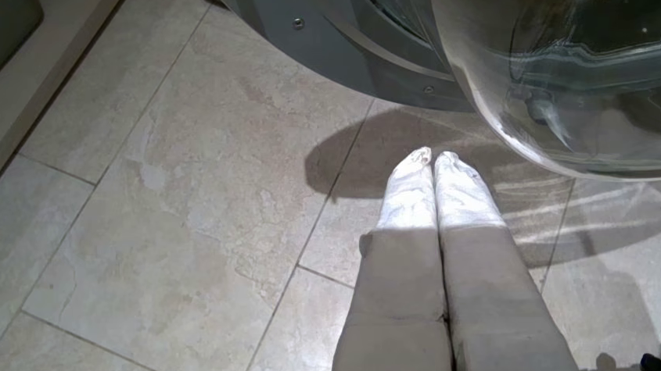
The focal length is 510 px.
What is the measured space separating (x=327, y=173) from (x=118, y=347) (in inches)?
15.79

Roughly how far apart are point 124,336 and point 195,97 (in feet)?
1.298

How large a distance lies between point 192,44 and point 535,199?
0.636 metres

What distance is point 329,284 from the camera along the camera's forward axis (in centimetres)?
76.1

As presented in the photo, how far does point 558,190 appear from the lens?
2.501 ft

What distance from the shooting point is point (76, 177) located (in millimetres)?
872

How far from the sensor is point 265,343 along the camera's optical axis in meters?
0.742

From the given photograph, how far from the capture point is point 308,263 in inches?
30.51

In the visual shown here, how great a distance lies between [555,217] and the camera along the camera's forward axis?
0.749 m

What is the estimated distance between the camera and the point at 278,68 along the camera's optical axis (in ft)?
2.911

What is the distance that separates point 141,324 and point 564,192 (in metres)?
0.672

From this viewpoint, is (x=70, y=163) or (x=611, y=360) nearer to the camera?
(x=611, y=360)

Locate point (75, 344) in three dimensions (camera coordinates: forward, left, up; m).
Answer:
(0.781, 0.374, -0.236)

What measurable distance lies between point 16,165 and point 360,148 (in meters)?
0.569

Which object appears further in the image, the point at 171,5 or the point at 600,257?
the point at 171,5

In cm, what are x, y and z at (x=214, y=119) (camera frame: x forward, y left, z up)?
(87.1, 18.9, 10.9)

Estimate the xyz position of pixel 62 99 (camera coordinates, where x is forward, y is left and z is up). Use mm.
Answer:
(924, 455, 146)

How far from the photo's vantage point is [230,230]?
0.805m

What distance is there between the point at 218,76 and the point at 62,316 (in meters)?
0.448

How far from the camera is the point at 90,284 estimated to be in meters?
0.811
